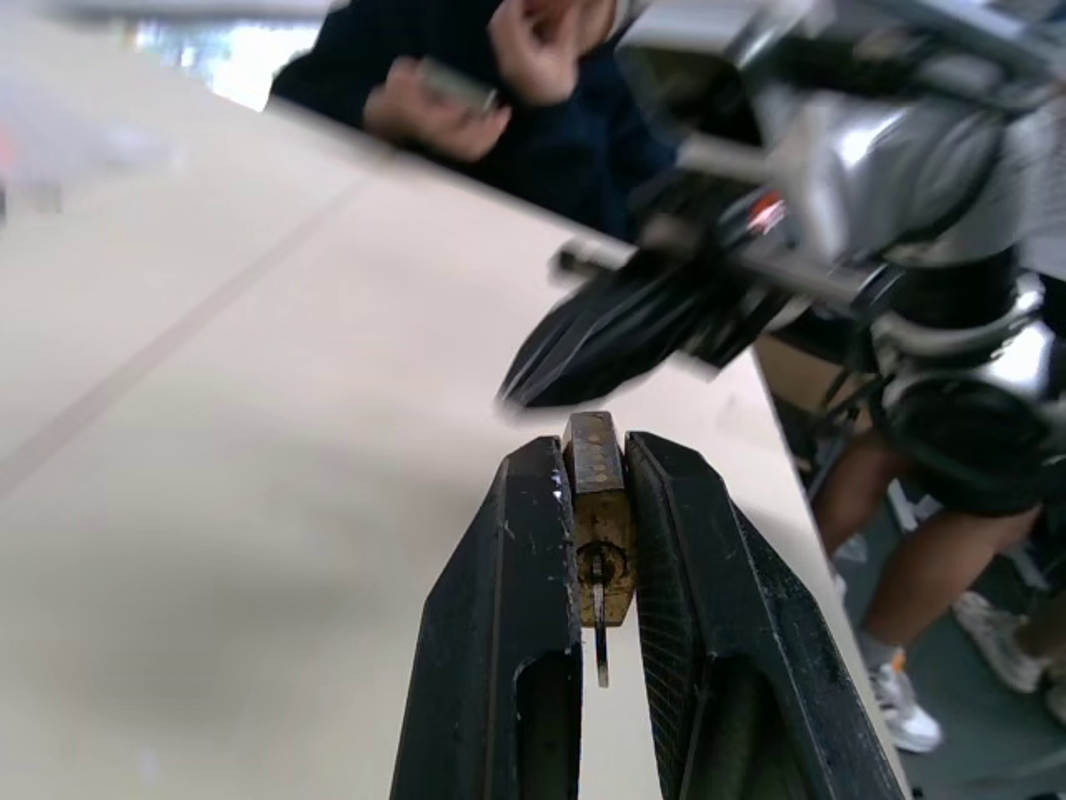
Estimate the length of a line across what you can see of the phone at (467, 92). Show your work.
Actual size ≈ 7.5 cm
Opposite edges: (421, 70), (496, 107)
Size in pixels = √((496 - 421)² + (107 - 70)²) = 84 px
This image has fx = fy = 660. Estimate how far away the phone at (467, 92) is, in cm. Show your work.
Distance from the camera = focal length × actual size / size in pixels = 660 × 7.5 / 84 = 58.9 cm
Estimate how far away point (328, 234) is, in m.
0.46
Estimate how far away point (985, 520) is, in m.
1.20
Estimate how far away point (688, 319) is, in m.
0.19
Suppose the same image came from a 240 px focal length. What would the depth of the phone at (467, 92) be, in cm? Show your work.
Distance from the camera = focal length × actual size / size in pixels = 240 × 7.5 / 84 = 21.4 cm
